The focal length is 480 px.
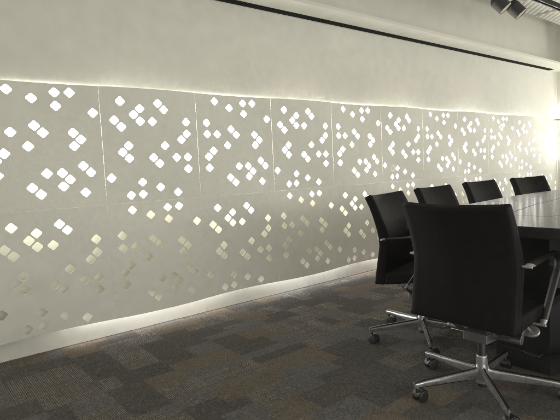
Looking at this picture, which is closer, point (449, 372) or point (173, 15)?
point (449, 372)

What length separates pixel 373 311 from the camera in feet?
9.90

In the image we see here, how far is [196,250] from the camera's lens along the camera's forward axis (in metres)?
3.07

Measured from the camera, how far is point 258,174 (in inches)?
132

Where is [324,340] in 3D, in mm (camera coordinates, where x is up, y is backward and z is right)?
(-686, -2540, 233)

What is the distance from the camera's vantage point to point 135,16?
9.29ft

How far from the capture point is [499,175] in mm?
5412

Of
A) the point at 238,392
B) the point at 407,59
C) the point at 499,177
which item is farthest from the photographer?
the point at 499,177

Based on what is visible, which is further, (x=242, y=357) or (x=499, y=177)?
(x=499, y=177)

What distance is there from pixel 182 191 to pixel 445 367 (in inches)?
70.3

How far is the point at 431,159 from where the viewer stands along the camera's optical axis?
15.1ft

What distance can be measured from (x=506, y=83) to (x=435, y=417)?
4.91 metres

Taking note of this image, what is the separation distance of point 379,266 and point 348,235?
63.4 inches

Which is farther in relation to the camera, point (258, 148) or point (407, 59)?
point (407, 59)

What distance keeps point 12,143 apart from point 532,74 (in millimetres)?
5878

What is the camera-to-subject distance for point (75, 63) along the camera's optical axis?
263 cm

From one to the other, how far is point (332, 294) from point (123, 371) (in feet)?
5.38

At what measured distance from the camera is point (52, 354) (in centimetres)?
254

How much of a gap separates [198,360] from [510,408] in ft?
4.55

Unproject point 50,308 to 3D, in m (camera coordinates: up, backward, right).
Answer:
(-0.52, -2.55, -1.21)

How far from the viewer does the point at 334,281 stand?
3.85 meters

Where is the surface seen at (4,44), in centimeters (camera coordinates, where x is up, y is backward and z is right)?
(83, -242, -138)

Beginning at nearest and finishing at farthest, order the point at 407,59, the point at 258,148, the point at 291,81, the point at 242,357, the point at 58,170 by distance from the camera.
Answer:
the point at 242,357 < the point at 58,170 < the point at 258,148 < the point at 291,81 < the point at 407,59
